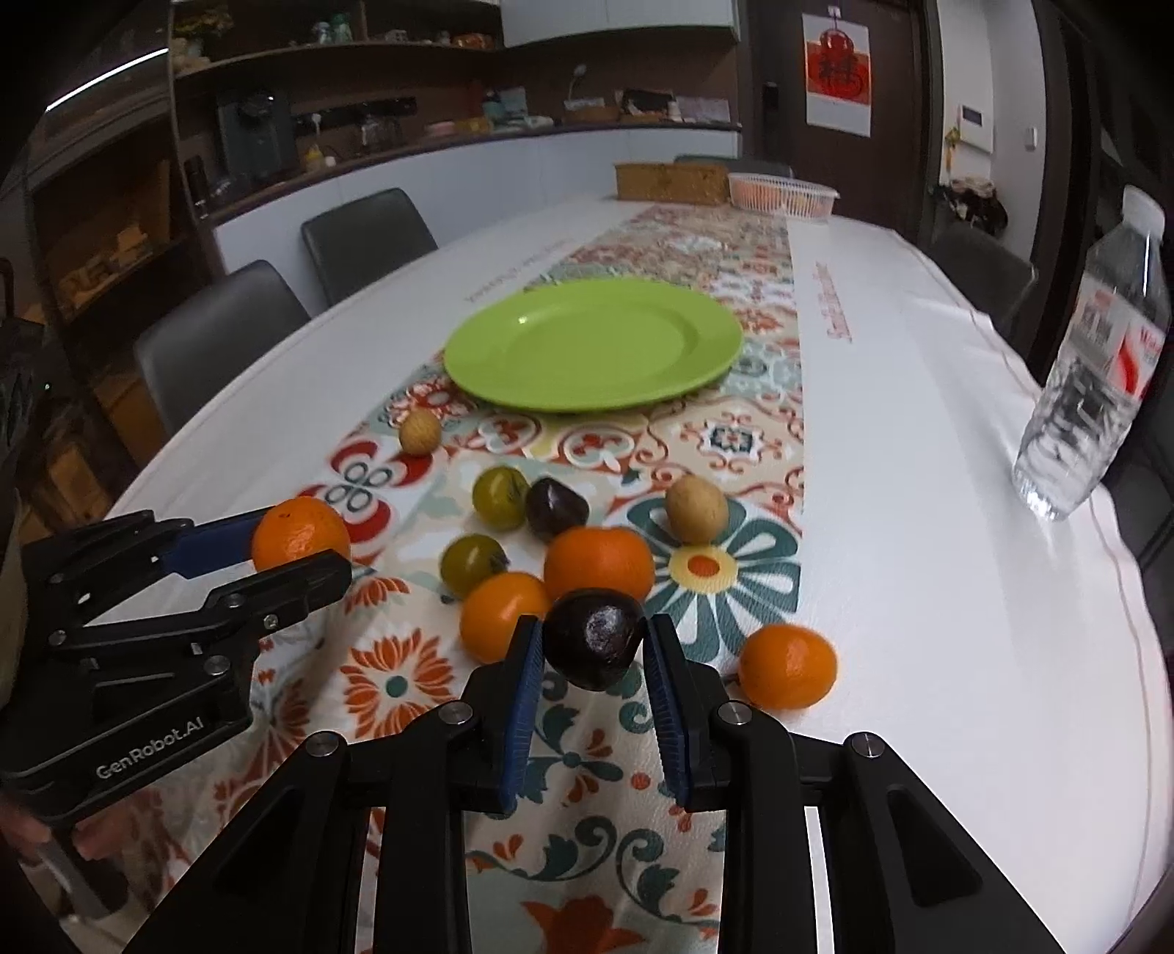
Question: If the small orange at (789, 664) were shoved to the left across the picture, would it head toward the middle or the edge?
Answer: the middle

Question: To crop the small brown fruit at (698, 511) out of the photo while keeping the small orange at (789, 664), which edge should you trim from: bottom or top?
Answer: top

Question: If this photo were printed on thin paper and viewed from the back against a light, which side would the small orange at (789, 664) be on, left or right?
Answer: left

